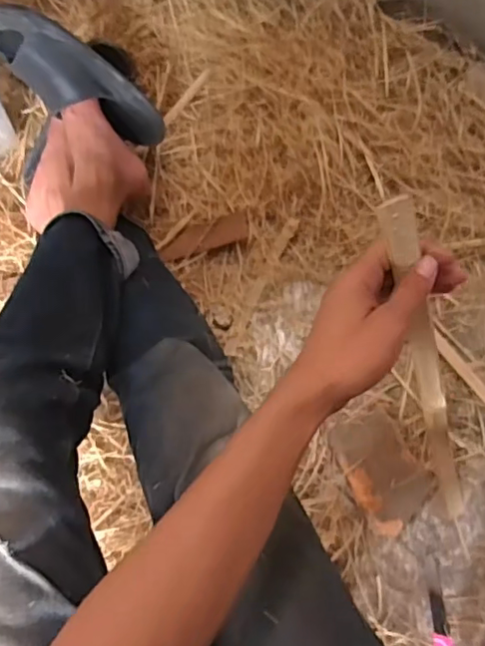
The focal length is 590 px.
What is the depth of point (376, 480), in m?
0.768
